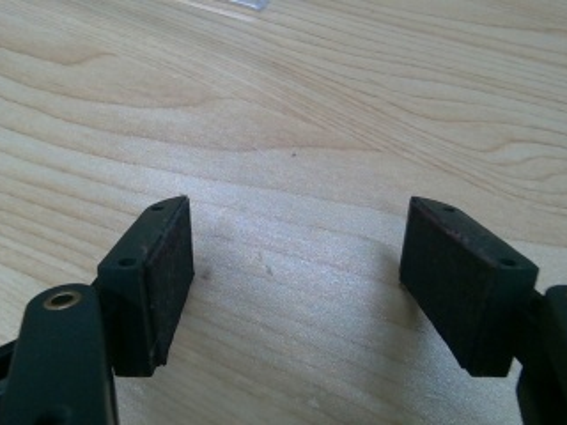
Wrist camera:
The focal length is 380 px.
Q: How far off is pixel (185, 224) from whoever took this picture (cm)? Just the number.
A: 8.7
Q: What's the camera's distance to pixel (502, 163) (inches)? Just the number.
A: 5.1
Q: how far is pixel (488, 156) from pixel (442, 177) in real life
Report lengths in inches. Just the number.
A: 0.8
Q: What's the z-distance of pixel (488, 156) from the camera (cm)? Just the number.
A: 13.0
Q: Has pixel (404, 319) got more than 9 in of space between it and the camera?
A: no
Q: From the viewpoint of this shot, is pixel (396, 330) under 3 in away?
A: no
